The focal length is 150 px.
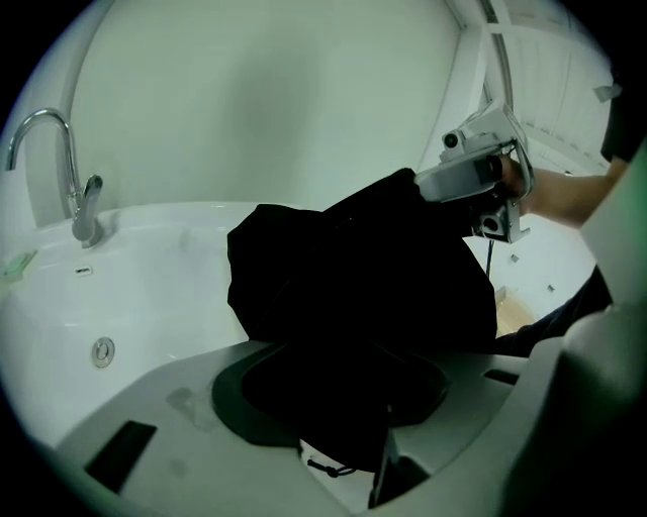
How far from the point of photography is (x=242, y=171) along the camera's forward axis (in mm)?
382

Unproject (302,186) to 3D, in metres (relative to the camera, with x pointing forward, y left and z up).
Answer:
(0.510, 0.076, 0.255)

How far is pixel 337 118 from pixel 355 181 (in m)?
0.253

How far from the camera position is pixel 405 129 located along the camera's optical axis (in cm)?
54.3

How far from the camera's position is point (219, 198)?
39.0 cm

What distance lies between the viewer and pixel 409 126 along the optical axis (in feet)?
1.778

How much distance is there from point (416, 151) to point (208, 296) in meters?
1.038

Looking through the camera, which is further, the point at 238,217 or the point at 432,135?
the point at 432,135

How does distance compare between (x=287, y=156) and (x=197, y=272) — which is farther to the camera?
(x=287, y=156)

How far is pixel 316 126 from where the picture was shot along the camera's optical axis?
16.01 inches

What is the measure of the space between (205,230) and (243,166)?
9.04 inches

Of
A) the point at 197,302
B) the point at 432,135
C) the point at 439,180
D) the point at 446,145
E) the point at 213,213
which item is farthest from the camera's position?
the point at 432,135

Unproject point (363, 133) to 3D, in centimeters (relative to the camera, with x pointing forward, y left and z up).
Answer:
(48.8, -15.2, 48.5)

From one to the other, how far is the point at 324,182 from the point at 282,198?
168 millimetres

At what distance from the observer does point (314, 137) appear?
0.427 meters

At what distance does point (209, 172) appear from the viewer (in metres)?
0.334

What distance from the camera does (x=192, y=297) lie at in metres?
0.211
